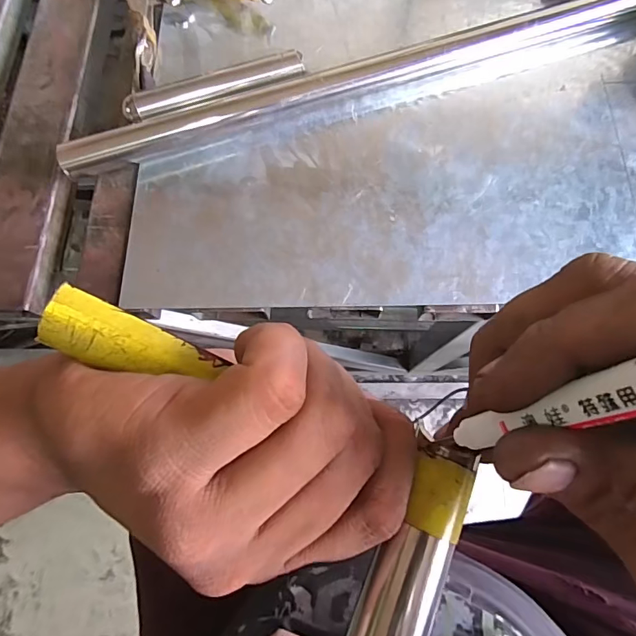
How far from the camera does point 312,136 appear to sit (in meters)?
0.311

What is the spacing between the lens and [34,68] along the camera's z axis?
33.3 centimetres

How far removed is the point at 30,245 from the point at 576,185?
38.0 cm

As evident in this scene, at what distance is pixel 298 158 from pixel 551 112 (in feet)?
0.627

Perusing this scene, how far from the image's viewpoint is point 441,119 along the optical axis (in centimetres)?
30.9

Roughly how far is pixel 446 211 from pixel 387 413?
0.187 meters

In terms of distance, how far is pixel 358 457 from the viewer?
137 millimetres

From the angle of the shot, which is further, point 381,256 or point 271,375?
point 381,256

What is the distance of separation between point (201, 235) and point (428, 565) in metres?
0.231

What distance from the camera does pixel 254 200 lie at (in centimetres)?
30.2

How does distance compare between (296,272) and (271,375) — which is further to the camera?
(296,272)

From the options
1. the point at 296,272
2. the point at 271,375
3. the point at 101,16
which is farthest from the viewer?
the point at 101,16

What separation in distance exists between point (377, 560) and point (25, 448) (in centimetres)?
12.4

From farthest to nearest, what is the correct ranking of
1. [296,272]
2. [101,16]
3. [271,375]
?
1. [101,16]
2. [296,272]
3. [271,375]

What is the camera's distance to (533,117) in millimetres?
307

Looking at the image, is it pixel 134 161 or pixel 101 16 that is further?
pixel 101 16

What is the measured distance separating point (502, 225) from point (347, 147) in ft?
0.400

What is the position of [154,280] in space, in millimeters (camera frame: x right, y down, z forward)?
(-106, -26, 292)

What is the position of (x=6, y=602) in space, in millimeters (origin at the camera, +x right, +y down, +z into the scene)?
(-674, 611, 1052)

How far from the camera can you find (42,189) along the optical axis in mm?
313

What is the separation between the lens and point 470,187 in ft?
0.977

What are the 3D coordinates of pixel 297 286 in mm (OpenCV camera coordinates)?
(-12, -22, 286)

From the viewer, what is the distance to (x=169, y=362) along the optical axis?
0.145 m
